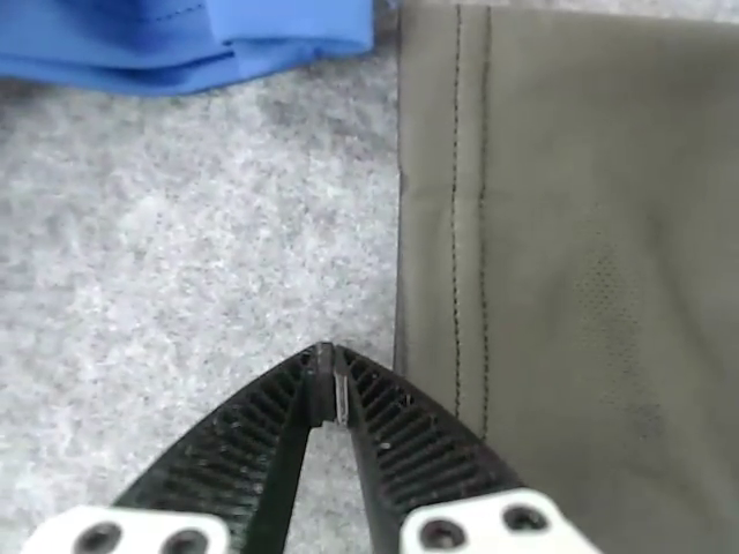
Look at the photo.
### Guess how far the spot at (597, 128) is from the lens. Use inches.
4.6

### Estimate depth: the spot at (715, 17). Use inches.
4.7

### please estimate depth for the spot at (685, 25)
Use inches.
4.6

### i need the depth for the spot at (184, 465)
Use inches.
3.3

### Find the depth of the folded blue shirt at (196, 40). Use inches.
4.5

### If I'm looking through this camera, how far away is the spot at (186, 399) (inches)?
5.0

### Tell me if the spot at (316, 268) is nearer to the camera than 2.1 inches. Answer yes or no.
no

